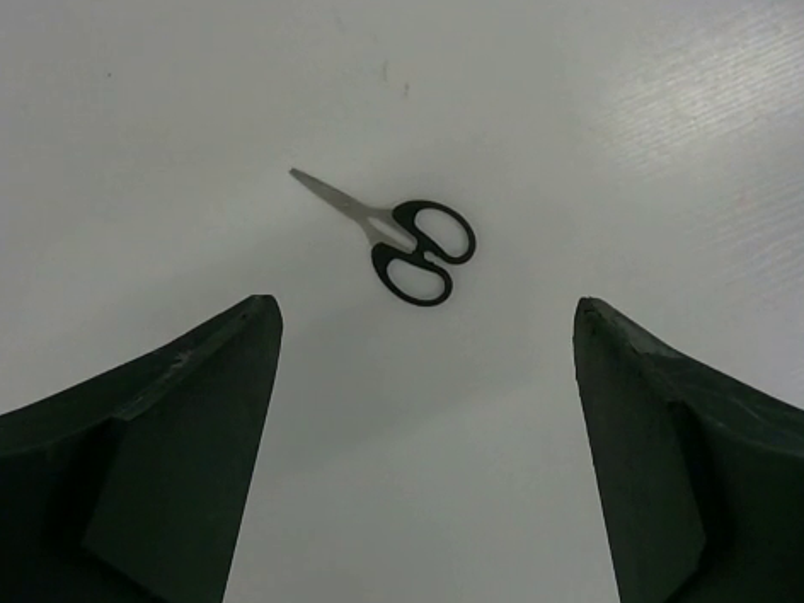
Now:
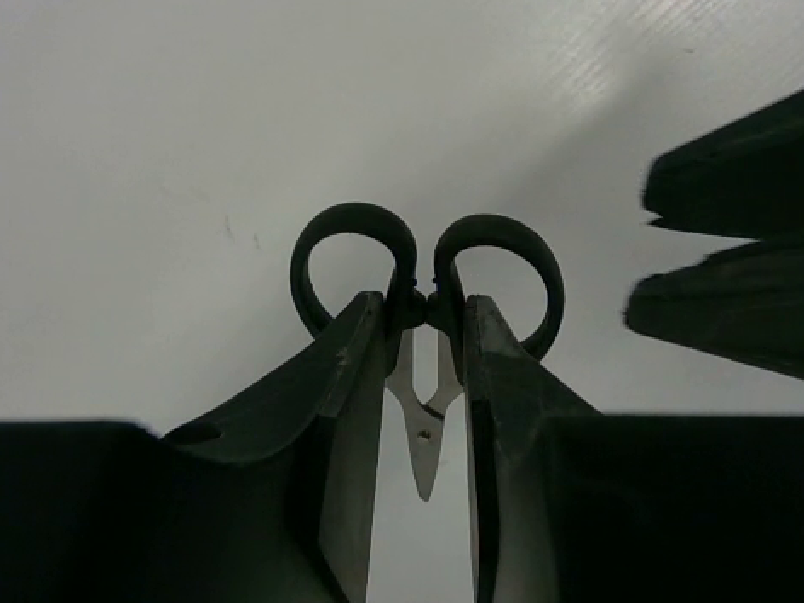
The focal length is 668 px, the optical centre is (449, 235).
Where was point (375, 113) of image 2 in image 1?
[555, 6]
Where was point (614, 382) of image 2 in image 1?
[684, 309]
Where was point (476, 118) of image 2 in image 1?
[642, 37]
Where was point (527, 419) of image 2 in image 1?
on the gripper
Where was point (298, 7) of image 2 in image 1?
out of view
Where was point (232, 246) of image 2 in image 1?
[386, 85]
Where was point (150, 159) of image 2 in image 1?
out of view
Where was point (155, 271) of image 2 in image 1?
[308, 88]
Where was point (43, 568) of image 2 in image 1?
on the gripper
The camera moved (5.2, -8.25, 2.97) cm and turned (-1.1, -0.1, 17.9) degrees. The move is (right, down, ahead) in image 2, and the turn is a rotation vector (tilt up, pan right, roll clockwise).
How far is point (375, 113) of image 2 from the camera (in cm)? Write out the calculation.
In image 1: (555, 6)
Lens distortion: small
Without the rotation = (555, 6) rotated by (1.1, 0.1, -17.9) degrees = (479, -30)
Disparity in y = -30 − 113 = -143 px
Pixels from centre = -30 − 235 = -265 px
Depth = (focal length × move down − pixels from centre × move ahead) / disparity = (668 × (-8.25) − (-265) × 2.97) / (-143) = (-5511 − (-787.05)) / (-143) = -4723.95 / (-143) = 33.0 cm
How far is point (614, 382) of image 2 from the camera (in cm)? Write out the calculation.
In image 1: (684, 309)
Lens distortion: small
Without the rotation = (684, 309) rotated by (1.1, 0.1, -17.9) degrees = (694, 220)
Disparity in y = 220 − 382 = -162 px
Pixels from centre = 220 − 235 = -15 px
Depth = (focal length × move down − pixels from centre × move ahead) / disparity = (668 × (-8.25) − (-15) × 2.97) / (-162) = (-5511 − (-44.55)) / (-162) = -5466.45 / (-162) = 33.7 cm
